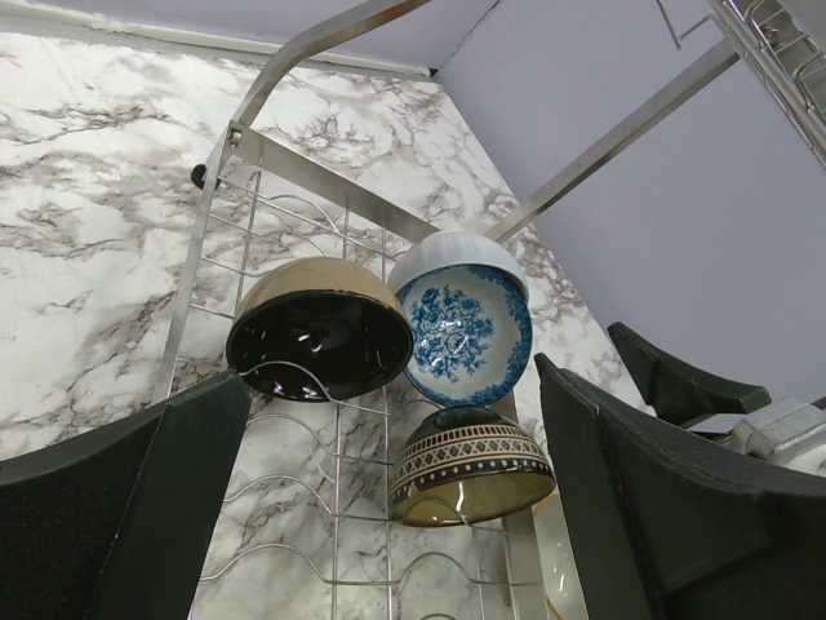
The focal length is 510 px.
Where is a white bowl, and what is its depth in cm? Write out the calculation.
Pixel: (448, 248)
Edge pixels: (399, 260), (520, 266)
Size in pixels = √((520 - 399)² + (266 - 260)²) = 121 px
Real size ≈ 9.2 cm
Distance from the camera = focal length × real size / size in pixels = 510 × 9.2 / 121 = 38.8 cm
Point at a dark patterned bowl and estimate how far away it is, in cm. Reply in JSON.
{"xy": [469, 468], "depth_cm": 29.5}
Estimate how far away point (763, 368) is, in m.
0.72
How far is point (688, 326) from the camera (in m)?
0.76
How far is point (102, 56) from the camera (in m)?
0.41
